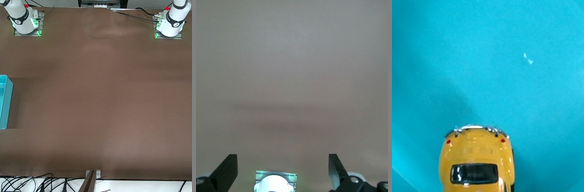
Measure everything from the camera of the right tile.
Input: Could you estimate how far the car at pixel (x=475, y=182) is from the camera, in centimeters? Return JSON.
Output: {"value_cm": 14.5}
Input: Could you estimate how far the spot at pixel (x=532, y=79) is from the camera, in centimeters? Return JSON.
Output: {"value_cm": 22.1}
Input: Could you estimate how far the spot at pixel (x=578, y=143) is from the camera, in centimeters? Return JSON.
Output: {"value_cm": 22.7}
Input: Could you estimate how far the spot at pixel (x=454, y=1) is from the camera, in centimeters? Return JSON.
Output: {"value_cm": 21.5}
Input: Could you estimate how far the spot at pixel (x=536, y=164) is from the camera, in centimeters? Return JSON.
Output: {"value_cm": 23.1}
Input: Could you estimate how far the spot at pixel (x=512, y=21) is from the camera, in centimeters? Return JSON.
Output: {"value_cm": 21.5}
